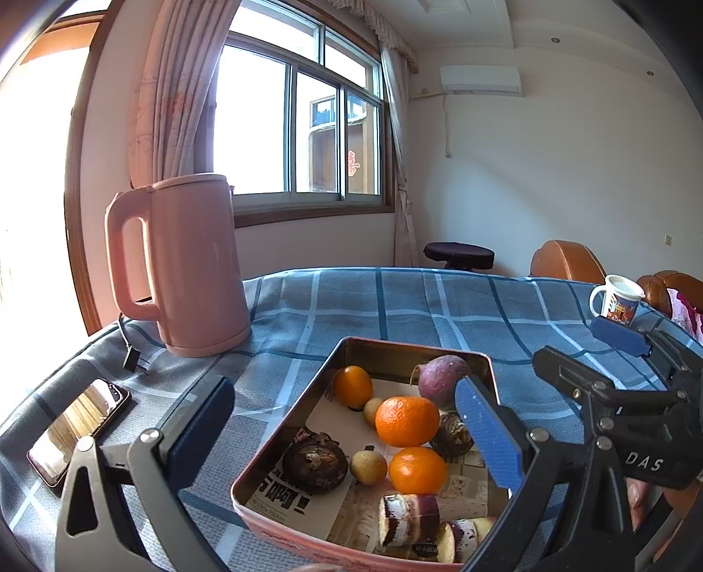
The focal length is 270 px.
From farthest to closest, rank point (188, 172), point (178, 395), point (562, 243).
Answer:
1. point (562, 243)
2. point (188, 172)
3. point (178, 395)

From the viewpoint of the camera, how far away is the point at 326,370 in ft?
0.739

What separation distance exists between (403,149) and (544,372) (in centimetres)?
242.4

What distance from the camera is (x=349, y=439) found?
0.644 feet

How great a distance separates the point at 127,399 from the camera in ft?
0.664

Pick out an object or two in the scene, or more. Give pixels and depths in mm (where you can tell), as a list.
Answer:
- pink kettle (185,264): 280 mm
- desk (396,308): 392 mm
- phone (77,429)
- biggest (407,421): 159 mm
- pink tin (281,519): 122 mm

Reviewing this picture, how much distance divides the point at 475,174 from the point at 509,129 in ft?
1.937

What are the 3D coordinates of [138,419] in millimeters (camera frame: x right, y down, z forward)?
(-201, 115, 187)

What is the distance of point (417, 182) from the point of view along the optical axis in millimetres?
2400

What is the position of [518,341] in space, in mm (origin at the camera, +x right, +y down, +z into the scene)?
(255, 58, 329)

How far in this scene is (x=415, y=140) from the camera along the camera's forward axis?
2.248 meters

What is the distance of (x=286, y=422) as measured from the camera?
0.164 meters

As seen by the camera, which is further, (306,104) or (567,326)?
(306,104)

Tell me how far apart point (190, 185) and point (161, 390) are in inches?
9.12

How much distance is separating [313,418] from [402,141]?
7.886 ft

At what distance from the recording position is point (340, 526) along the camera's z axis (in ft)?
0.403

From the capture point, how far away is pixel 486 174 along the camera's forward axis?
2002 millimetres

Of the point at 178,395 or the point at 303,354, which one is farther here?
the point at 303,354
